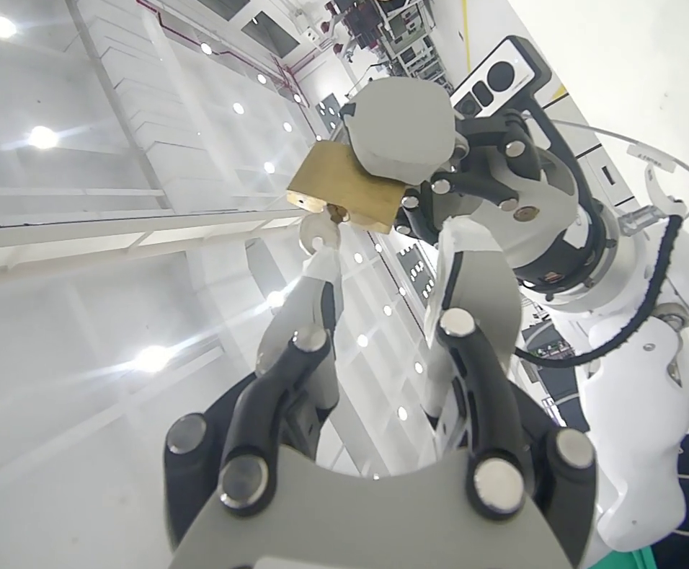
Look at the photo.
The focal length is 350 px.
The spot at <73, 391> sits 253.2 cm from the camera.
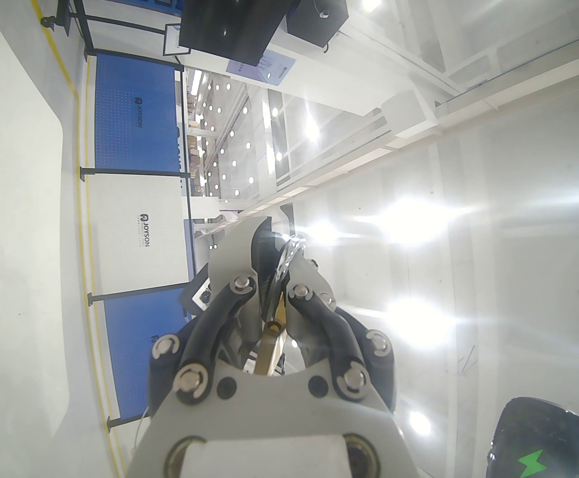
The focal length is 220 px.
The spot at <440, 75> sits 349.4 cm from the camera.
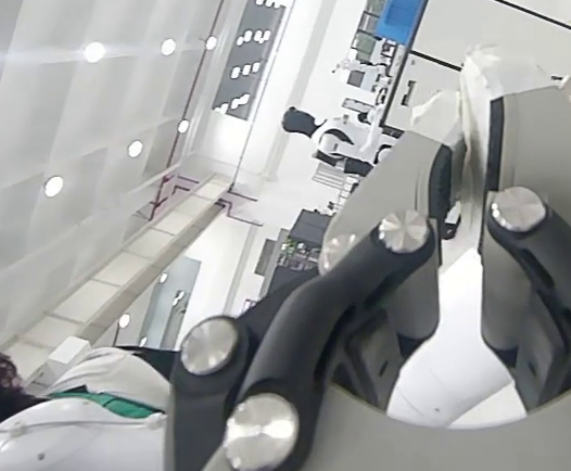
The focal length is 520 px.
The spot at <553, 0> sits 292.6 cm from the camera.
